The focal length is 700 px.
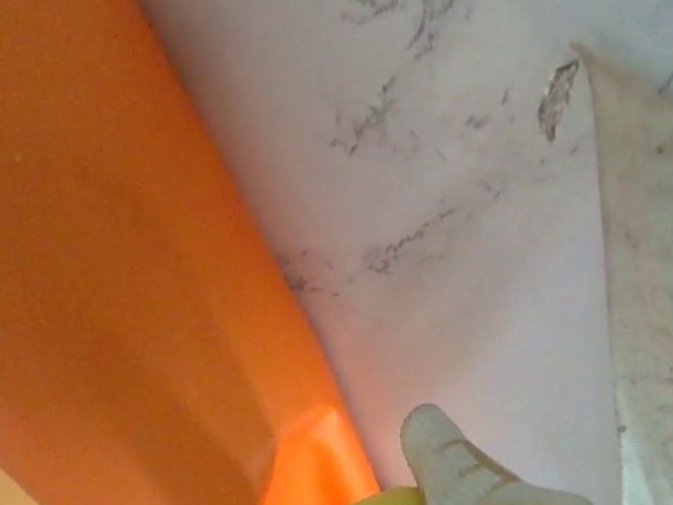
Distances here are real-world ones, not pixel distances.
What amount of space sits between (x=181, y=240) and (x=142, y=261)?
0.011 metres

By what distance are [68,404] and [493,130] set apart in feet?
0.290

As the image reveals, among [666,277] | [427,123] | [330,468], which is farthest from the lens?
[330,468]

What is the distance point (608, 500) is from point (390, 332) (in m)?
0.062

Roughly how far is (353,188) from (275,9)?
0.041m

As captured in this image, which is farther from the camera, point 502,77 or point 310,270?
point 310,270

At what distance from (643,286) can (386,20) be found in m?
0.068

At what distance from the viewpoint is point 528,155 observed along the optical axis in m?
0.124

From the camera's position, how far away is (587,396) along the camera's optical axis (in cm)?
13.6

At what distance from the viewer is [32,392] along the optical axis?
0.394 ft

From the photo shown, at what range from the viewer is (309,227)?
0.171m

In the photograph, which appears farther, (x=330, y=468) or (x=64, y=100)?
(x=330, y=468)

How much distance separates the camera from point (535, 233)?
0.129 m

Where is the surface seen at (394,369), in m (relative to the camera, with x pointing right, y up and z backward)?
(0.014, -0.029, -0.172)

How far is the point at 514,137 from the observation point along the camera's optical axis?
0.124 meters

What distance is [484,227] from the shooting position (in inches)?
5.37

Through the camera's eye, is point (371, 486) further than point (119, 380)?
Yes

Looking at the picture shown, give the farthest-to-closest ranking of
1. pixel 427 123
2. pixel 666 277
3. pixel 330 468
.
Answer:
pixel 330 468 → pixel 427 123 → pixel 666 277

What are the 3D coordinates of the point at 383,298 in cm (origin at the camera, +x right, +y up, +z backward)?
(1.1, -1.1, -16.4)

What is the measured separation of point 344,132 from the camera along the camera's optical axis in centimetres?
15.0

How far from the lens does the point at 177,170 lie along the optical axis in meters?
0.152

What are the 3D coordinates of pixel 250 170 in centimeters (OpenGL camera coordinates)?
(-2.1, 2.0, -17.6)

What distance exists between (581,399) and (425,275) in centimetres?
4.2
